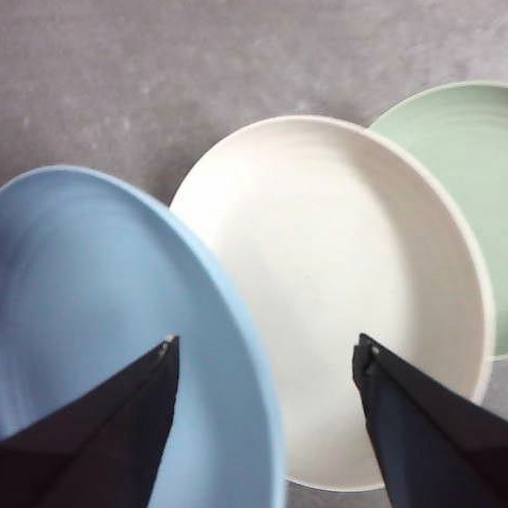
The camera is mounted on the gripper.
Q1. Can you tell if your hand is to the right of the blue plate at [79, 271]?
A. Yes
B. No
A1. A

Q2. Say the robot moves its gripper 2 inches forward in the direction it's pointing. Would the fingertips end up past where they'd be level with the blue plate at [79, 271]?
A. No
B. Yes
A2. A

